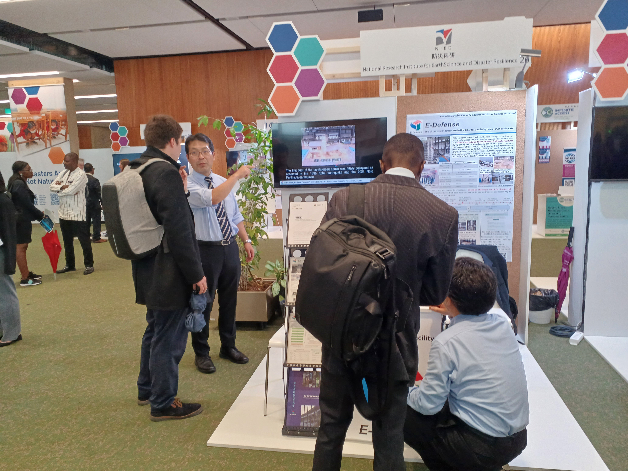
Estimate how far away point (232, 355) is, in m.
3.756
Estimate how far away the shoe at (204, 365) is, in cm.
370.1
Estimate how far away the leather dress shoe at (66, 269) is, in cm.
714.6
